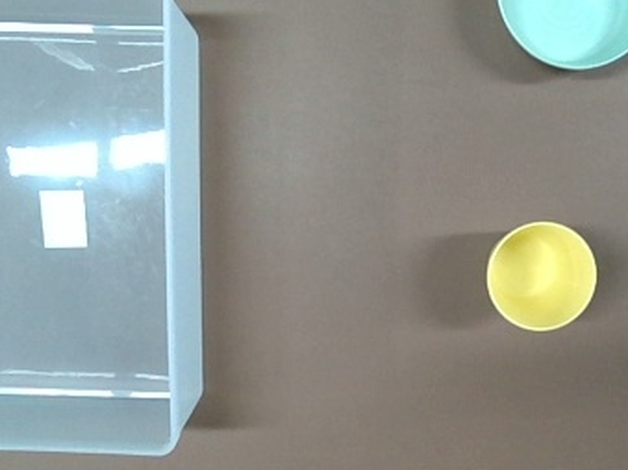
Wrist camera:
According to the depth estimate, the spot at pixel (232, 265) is 23 inches from the camera.
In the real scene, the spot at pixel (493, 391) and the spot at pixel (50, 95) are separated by 17 inches, point to point.
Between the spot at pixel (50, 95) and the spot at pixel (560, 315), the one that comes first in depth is the spot at pixel (560, 315).
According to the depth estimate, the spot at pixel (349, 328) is 23 inches from the camera.
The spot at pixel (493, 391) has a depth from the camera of 23 inches.
